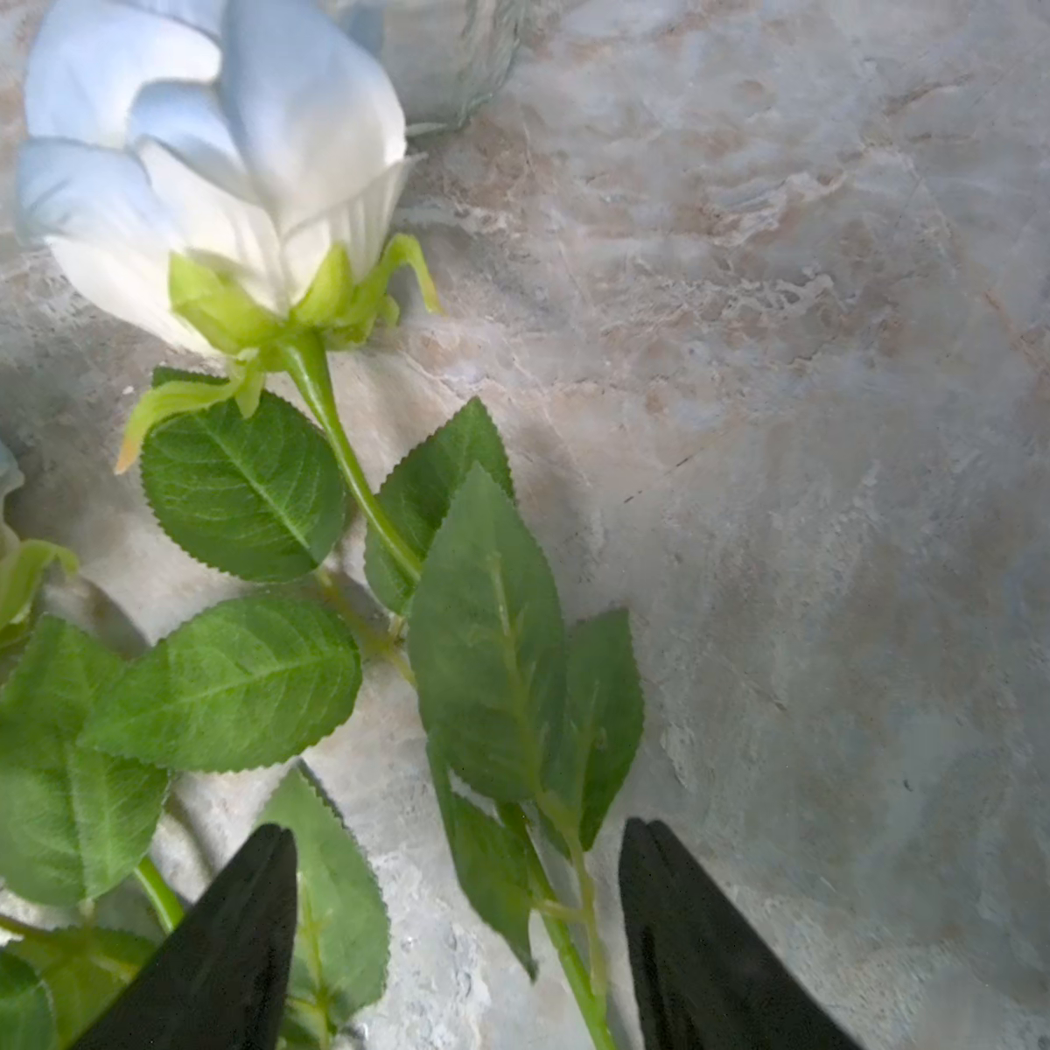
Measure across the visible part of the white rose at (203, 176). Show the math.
True span ≈ 6.6 cm
Opposite edges: (18, 176), (405, 176)
Span in pixels = 405 - 18 = 387 px
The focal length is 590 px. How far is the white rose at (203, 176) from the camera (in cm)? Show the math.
Distance = focal length * true span / span in pixels = 590 * 6.6 / 387 = 10.1 cm
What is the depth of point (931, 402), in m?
0.154
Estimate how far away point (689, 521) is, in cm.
14.7
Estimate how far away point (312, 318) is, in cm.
11.6
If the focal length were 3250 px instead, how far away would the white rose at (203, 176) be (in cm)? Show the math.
Distance = focal length * true span / span in pixels = 3250 * 6.6 / 387 = 55.4 cm
